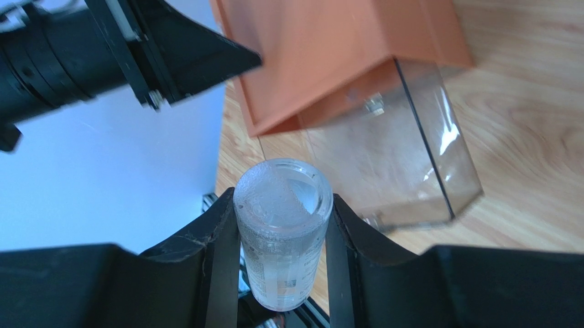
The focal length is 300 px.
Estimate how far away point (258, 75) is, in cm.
26.8
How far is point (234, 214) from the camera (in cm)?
11.2
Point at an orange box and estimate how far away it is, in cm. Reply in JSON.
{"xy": [329, 42], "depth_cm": 20.1}
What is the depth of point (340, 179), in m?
0.40
